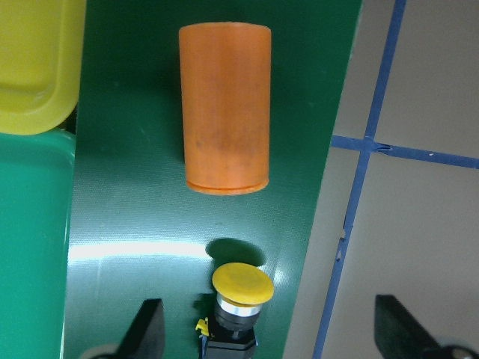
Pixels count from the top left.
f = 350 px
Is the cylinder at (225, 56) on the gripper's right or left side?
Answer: left
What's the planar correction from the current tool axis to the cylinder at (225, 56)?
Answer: 1.9 cm left, then 11.4 cm up
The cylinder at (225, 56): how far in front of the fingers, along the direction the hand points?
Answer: roughly 1.3 cm
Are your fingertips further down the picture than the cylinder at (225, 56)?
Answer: yes
